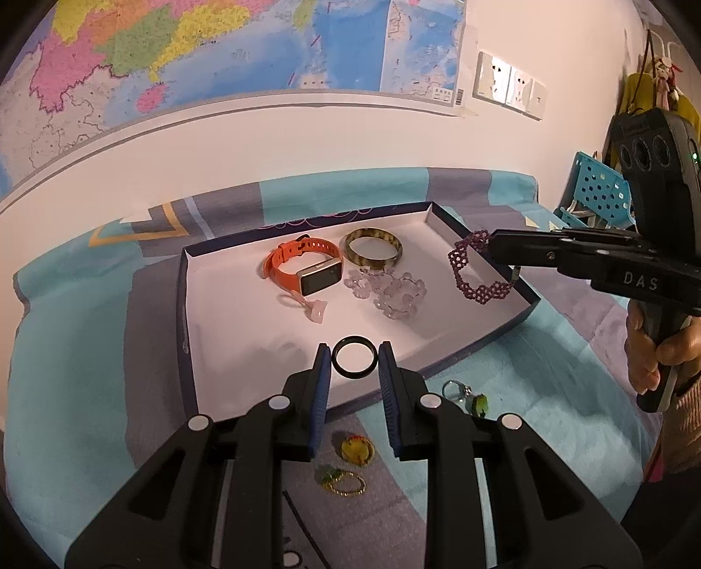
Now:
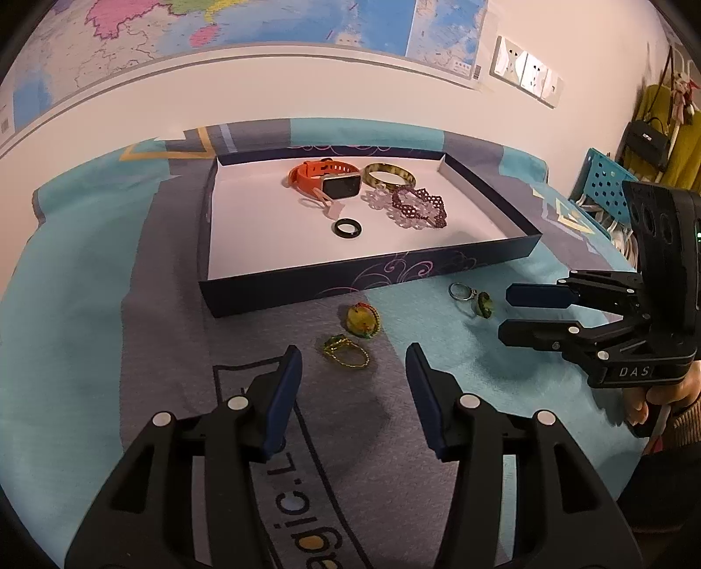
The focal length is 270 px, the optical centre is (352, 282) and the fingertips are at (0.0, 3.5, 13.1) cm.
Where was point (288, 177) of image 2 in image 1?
[263, 264]
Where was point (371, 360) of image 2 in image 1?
[368, 485]
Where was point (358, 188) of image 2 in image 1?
[340, 273]
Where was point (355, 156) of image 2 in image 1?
[333, 225]
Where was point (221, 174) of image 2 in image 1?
[193, 266]
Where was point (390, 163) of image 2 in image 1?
[373, 226]
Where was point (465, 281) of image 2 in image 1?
[458, 377]
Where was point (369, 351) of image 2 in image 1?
[365, 476]
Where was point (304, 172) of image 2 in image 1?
[280, 259]
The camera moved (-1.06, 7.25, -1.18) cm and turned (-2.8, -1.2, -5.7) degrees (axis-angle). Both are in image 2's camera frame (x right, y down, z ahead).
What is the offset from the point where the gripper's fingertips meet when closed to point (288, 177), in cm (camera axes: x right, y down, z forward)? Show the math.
Match in image 1: (263, 264)
Lens distortion: too large to triangulate
Depth by eye ≈ 24.5 cm
Right of the camera ≈ -6.3 cm
Down from the camera ≈ -10.4 cm
Offset = (right, down, depth) - fingertips = (-6.3, -10.4, 24.5) - (0.0, 3.5, 13.1) = (-6.3, -13.9, 11.4) cm
Between the fingers? no
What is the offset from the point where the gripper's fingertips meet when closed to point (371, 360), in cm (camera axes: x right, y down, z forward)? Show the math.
Match in image 1: (368, 485)
Lens distortion: too large to triangulate
Depth by eye ≈ 14.6 cm
Right of the camera ≈ 1.0 cm
Down from the camera ≈ 4.4 cm
Offset = (right, down, depth) - fingertips = (1.0, 4.4, 14.6) - (0.0, 3.5, 13.1) = (1.0, 0.9, 1.5) cm
Between the fingers? maybe
